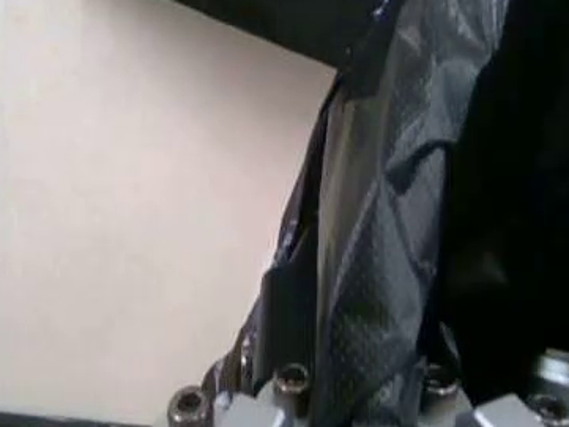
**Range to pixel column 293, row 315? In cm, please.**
11.2 cm

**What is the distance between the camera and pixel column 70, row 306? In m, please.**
0.478 m

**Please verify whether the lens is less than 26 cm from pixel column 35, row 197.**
no

